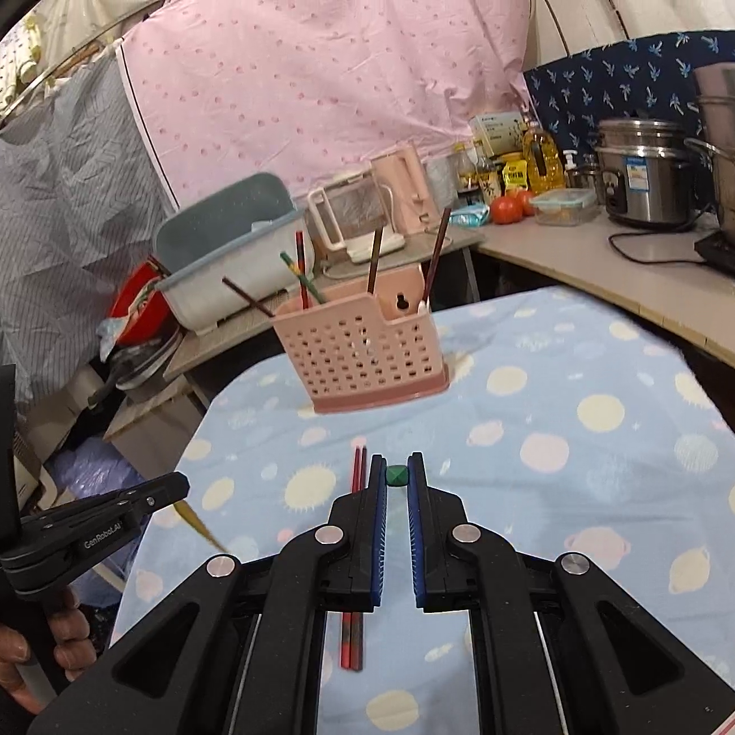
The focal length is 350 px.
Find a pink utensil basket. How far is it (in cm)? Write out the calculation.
Position in the image: (356, 353)
Edges: (343, 283), (375, 406)
Size in the image = √((375 − 343)² + (406 − 283)²) = 127 px
Physical size ≈ 15.8 cm
Distance = focal length × physical size / size in the image = 350 × 15.8 / 127 = 43.5 cm
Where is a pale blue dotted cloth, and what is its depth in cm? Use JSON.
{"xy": [573, 432], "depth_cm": 30.7}
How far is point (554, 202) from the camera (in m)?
0.688
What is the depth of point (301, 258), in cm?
41.1
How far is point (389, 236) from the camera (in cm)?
82.7
